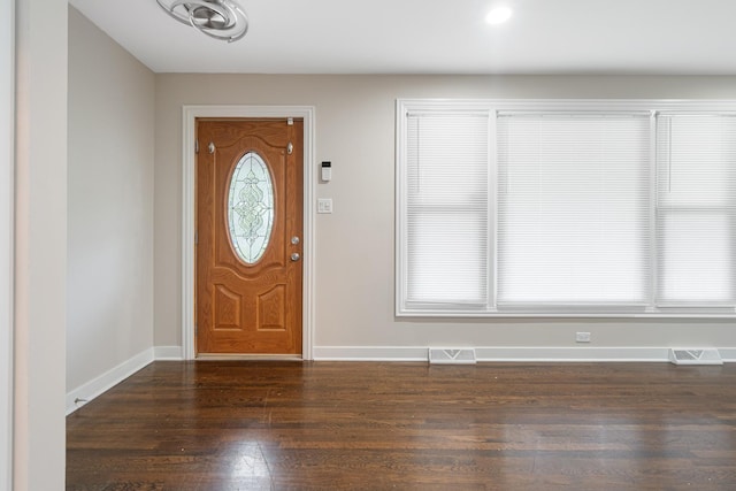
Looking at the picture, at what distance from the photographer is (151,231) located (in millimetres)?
3459

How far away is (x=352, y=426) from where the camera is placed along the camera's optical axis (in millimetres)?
2295

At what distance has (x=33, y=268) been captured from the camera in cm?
114

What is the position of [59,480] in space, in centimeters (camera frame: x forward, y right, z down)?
(125, -94, 72)

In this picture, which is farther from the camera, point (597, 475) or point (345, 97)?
point (345, 97)

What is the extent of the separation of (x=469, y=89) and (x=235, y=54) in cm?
193

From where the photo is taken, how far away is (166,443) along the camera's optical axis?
210 centimetres

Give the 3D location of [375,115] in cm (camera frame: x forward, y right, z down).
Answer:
(351, 6, -112)

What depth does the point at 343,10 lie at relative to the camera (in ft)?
8.32

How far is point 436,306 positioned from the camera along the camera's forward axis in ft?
11.6

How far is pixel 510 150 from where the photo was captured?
3.52 m

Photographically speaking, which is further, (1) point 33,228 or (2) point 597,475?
(2) point 597,475

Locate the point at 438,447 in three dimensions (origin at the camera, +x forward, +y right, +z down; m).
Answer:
(2.06, 0.36, 1.02)

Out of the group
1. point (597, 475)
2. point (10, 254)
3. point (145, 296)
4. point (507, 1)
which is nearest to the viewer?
point (10, 254)

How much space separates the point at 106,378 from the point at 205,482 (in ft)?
5.03

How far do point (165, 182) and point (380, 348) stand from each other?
2334 mm

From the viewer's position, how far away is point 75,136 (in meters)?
2.53

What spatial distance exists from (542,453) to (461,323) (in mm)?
1574

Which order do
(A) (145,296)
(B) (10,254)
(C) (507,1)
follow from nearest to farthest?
(B) (10,254), (C) (507,1), (A) (145,296)

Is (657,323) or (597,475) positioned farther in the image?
(657,323)

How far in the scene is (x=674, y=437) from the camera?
2182 mm

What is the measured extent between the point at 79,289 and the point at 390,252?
7.36ft

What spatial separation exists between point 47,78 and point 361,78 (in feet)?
8.74
